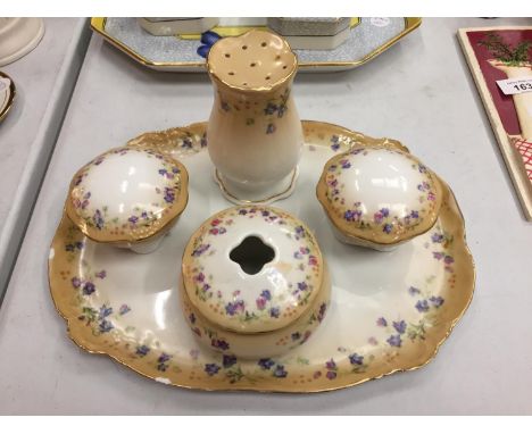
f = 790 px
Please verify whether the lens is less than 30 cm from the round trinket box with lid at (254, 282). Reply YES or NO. NO.
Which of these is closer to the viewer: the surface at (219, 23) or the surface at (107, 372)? The surface at (107, 372).
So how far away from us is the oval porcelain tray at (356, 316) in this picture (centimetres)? 55.0 cm.
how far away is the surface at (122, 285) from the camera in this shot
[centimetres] 56.3 cm.
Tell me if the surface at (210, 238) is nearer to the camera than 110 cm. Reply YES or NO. YES.
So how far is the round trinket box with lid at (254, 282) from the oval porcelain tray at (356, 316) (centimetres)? 9.8 cm.
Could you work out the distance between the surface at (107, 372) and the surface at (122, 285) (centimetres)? 6.1 cm.
